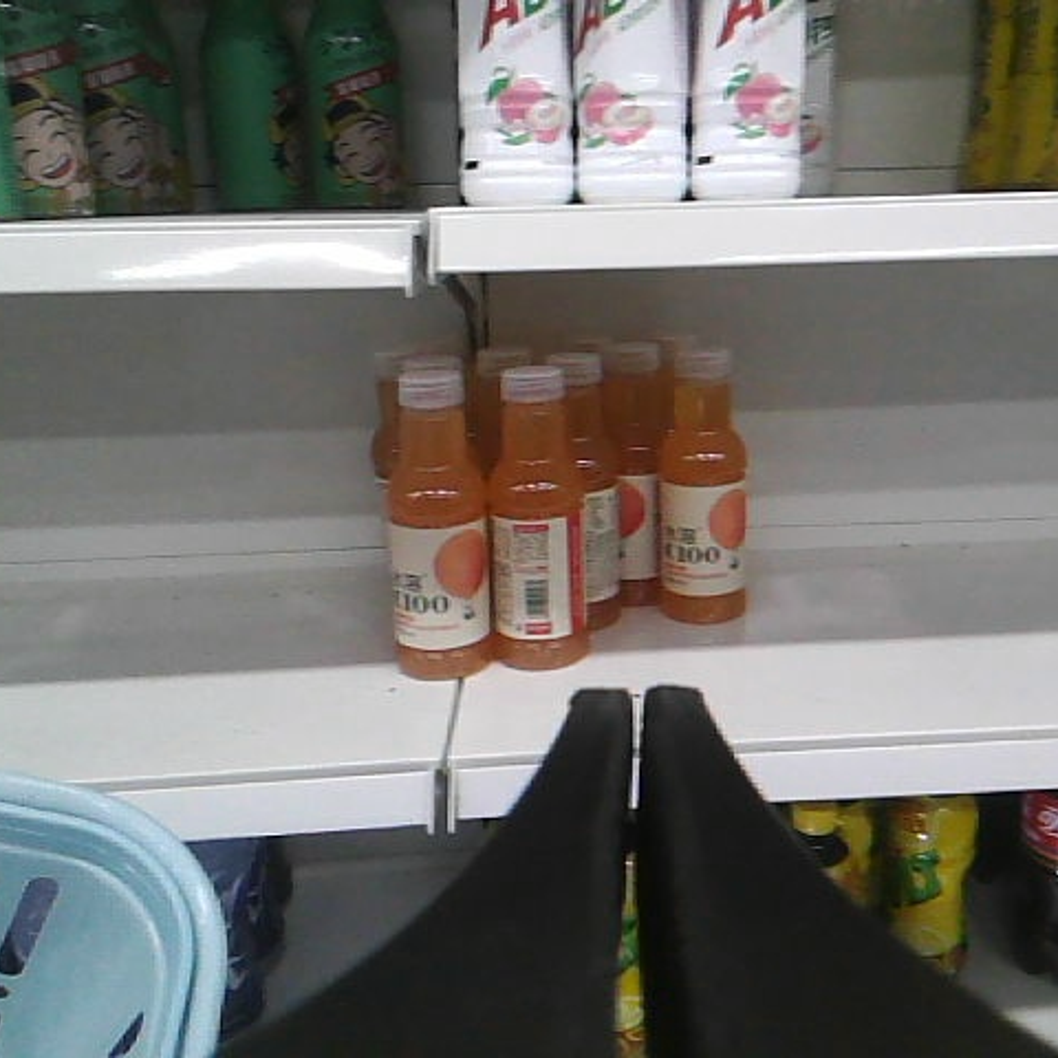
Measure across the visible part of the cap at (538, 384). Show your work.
Physical size ≈ 3.7 cm
Edges: (503, 384), (563, 384)
Size in pixels = 563 - 503 = 60 px
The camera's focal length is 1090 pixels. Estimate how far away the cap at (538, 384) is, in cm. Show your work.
Depth = focal length · physical size / size in pixels = 1090 · 3.7 / 60 = 67.2 cm
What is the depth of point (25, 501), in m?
0.892
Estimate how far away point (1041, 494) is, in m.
0.953
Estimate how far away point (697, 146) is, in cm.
61.2
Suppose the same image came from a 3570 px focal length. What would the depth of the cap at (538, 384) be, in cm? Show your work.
Depth = focal length · physical size / size in pixels = 3570 · 3.7 / 60 = 220.2 cm
